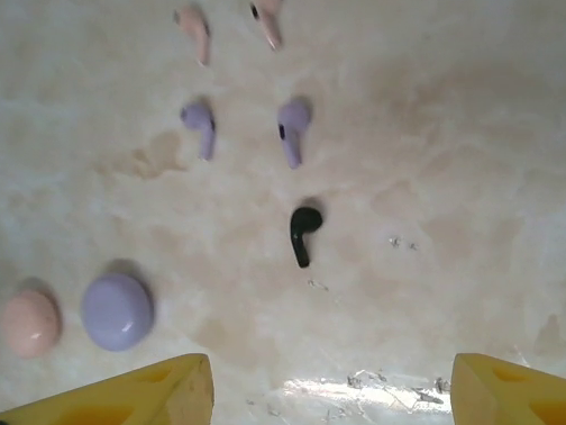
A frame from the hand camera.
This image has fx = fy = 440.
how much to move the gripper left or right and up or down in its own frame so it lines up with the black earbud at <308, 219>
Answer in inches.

Left: 0.4 in, down: 1.3 in

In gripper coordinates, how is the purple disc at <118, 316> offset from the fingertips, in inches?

Left: 5.1 in, down: 4.1 in, forward: 5.7 in

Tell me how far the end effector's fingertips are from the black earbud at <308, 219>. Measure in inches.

5.5 in

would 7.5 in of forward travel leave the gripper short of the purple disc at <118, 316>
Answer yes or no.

No

